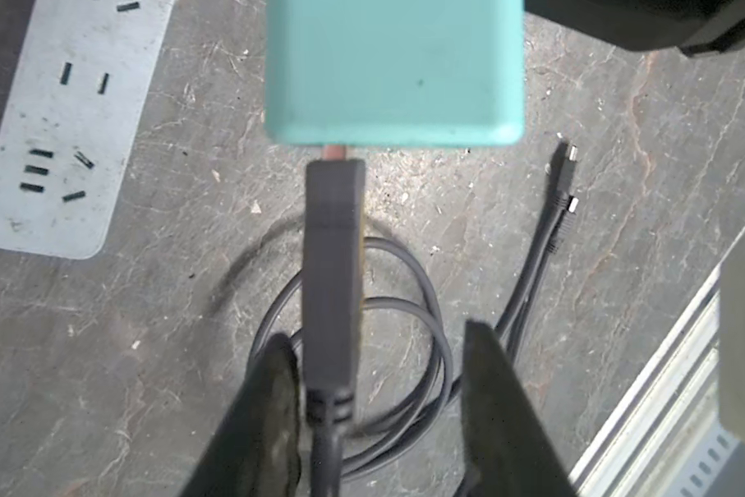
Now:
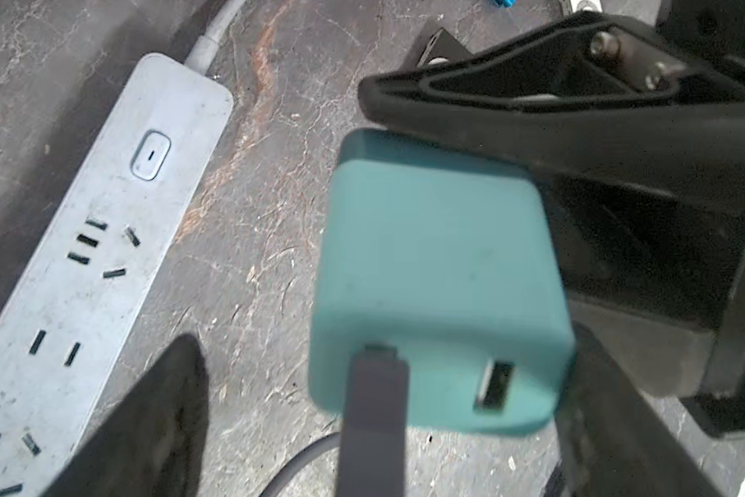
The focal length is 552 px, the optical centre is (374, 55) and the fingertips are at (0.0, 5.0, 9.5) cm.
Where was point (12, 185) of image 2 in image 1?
out of view
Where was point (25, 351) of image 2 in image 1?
[56, 81]
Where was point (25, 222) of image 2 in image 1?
out of view
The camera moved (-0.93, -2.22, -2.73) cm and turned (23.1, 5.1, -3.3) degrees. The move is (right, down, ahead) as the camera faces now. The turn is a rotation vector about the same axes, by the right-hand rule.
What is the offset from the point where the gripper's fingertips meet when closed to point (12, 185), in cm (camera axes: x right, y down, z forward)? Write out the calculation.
Same point in image 1: out of view, so can't triangulate
Depth ≈ 22.9 cm
Right of the camera ≈ -15.1 cm
Down from the camera ≈ 5.1 cm
Offset = (right, down, depth) - fingertips = (-15.1, 5.1, 22.9) - (0.0, 5.0, 9.5) = (-15.1, 0.1, 13.4) cm
Between the fingers? no
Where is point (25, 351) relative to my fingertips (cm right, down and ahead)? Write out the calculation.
Same point in image 1: (56, 81)
Lens distortion: small
Corrected for the turn = (56, 81) rotated by (-23.1, -5.1, 3.3) degrees = (-61, 307)
Shift in x = -61 - 25 = -86 px
Pixels from centre = -61 - 374 = -435 px
Depth = (focal length × move right - pixels from centre × move ahead) / shift = (552 × (-0.93) - (-435) × (-2.73)) / (-86) = (-513.36 - 1187.55) / (-86) = -1700.91 / (-86) = 19.8 cm
Right of the camera ≈ -12.6 cm
Down from the camera ≈ 10.0 cm
Offset = (right, down, depth) - fingertips = (-12.6, 10.0, 19.8) - (0.0, 5.0, 9.5) = (-12.6, 5.0, 10.3) cm
Between the fingers? no
